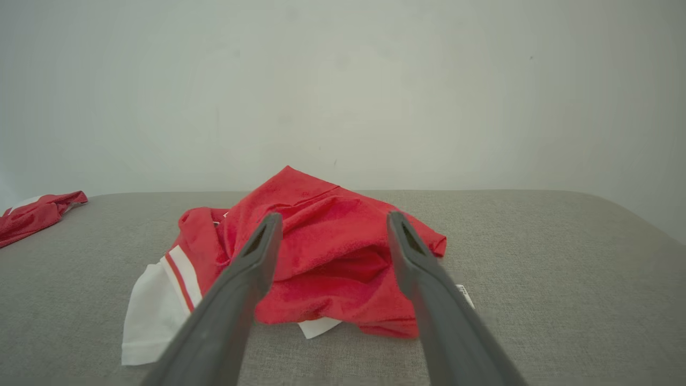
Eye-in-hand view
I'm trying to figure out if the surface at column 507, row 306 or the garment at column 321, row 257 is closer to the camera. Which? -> The garment at column 321, row 257.
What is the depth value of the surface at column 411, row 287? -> 85 mm.
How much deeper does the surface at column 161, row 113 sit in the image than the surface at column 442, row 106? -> 95 mm.
